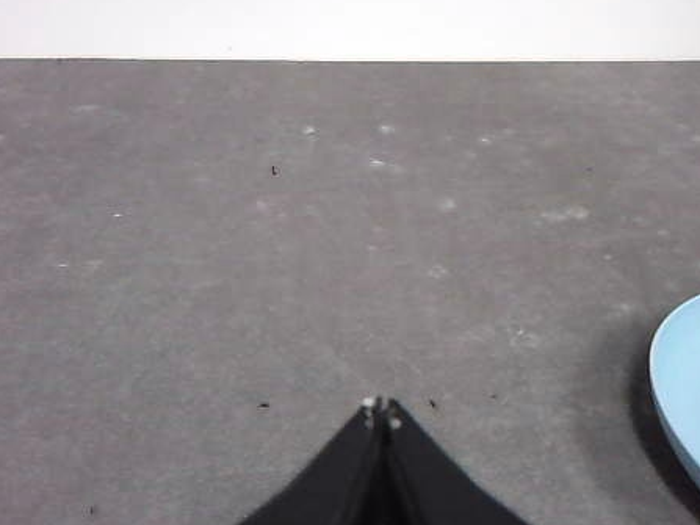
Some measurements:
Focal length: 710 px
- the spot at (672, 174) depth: 52.7 cm
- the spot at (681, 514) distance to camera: 26.0 cm
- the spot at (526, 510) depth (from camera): 26.1 cm
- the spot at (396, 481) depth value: 10.0 cm
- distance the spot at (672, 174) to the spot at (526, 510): 35.6 cm
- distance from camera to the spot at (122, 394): 31.2 cm
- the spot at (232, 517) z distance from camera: 25.7 cm
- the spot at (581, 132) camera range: 60.0 cm
